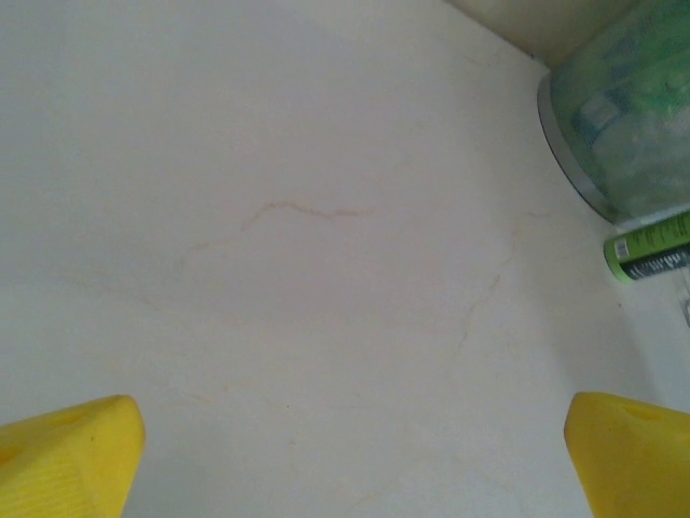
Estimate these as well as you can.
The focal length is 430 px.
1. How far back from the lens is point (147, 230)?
Estimated at 206 mm.
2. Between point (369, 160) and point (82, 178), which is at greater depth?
Point (369, 160) is the farther one.
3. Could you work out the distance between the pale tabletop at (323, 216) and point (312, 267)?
About 36 mm, straight-line.
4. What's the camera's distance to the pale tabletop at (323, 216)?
Close to 265 mm.
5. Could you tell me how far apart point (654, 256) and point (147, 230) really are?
About 432 mm, straight-line.
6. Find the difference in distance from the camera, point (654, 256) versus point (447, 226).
by 73 mm
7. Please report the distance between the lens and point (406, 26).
Roughly 386 mm from the viewpoint.
